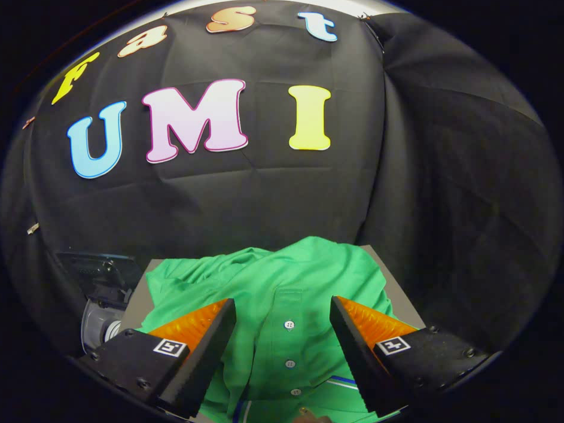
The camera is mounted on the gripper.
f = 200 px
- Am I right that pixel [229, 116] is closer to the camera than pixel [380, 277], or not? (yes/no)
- no
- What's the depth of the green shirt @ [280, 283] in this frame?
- 18.2 cm
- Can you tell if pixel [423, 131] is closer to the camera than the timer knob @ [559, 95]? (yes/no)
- not in this picture
